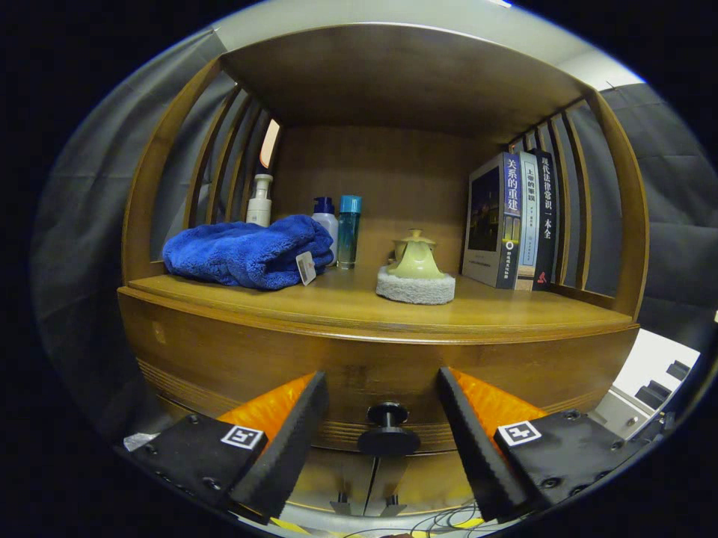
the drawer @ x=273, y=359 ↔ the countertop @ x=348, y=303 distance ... 3.1 inches
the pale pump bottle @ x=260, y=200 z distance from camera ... 16.6 inches
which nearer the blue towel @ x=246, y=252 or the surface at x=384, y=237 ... the blue towel @ x=246, y=252
